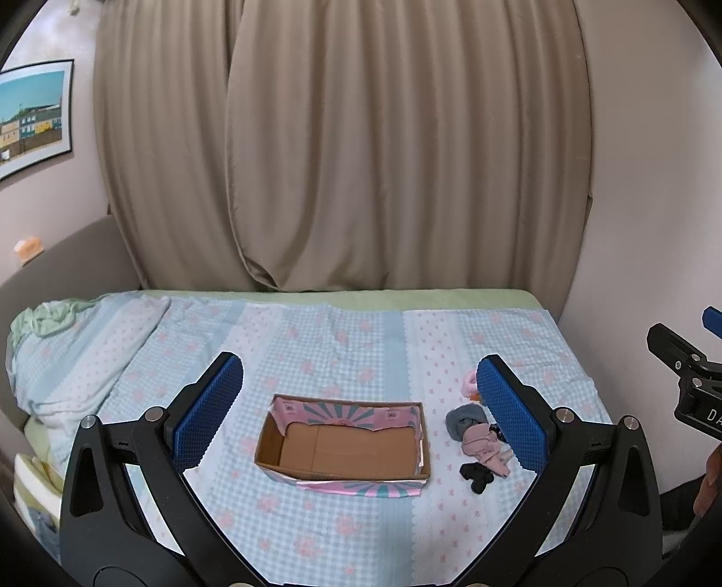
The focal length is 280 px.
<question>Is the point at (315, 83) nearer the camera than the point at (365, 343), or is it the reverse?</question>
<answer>the point at (315, 83)</answer>
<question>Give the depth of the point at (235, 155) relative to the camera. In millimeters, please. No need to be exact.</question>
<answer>~719 mm</answer>
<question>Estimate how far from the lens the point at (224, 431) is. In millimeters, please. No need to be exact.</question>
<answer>~583 mm</answer>
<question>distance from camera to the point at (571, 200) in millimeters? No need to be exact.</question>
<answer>~805 mm</answer>
